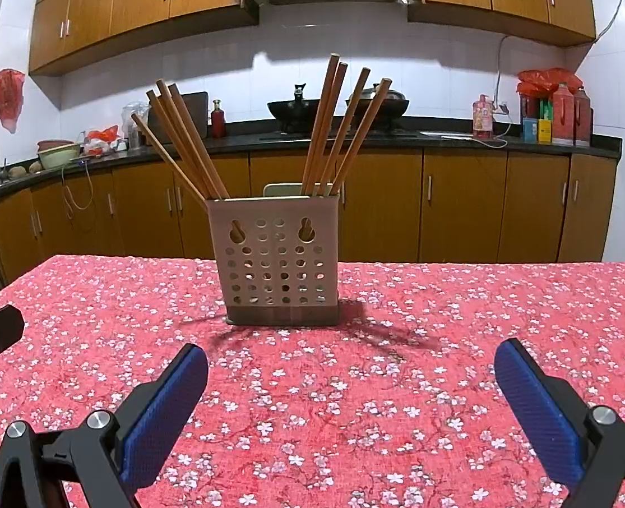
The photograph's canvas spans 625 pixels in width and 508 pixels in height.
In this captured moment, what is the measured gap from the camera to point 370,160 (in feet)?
4.664

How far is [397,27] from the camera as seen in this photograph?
166.5cm

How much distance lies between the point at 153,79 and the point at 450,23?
1.873 metres

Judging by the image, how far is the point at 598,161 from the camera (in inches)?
50.90

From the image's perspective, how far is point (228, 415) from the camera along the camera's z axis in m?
0.252

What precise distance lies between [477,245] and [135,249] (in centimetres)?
173.0

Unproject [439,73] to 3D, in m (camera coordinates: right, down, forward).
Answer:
(0.724, -1.063, 1.737)

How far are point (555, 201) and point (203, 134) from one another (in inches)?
78.26

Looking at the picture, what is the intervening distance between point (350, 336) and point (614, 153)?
6.230 ft

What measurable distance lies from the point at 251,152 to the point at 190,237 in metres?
0.508

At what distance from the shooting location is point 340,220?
1.529 m

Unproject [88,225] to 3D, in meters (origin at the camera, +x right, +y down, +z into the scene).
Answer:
(-1.250, -0.145, 1.628)

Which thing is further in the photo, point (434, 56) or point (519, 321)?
point (434, 56)

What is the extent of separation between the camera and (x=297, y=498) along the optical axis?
18.1cm

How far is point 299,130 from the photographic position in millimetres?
1618

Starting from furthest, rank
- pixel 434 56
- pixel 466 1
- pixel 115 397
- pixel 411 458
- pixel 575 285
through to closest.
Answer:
pixel 434 56
pixel 466 1
pixel 575 285
pixel 115 397
pixel 411 458

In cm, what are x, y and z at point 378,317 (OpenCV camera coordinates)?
(7.3, 7.2, 38.3)

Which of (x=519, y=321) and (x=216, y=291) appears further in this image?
(x=216, y=291)

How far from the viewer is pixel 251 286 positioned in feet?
1.200

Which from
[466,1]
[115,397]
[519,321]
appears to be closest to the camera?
[115,397]

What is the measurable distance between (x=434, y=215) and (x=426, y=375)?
1.316 m

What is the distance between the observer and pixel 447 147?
1.369 meters

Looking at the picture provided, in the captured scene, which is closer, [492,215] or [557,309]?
[557,309]
